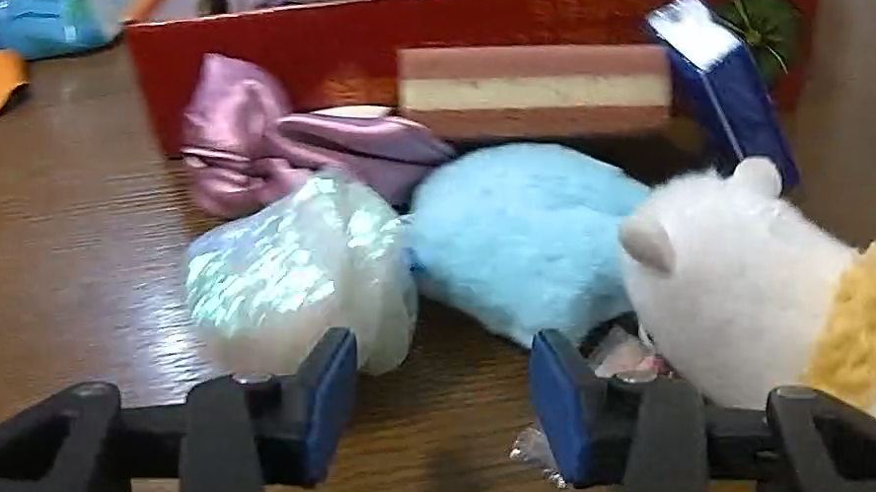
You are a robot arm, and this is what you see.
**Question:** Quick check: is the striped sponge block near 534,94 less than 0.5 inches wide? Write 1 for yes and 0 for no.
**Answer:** 0

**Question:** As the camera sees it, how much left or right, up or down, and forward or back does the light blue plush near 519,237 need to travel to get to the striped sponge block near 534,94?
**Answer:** 0.4 inches to the right, 1.8 inches up and 1.6 inches forward.

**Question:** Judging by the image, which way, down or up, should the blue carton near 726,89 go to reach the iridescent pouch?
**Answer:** Down.

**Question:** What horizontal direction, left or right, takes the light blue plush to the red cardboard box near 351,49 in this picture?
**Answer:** Left.

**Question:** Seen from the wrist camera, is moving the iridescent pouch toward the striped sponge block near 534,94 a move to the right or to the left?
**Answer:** Right.

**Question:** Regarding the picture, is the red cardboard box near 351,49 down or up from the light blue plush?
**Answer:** Up.

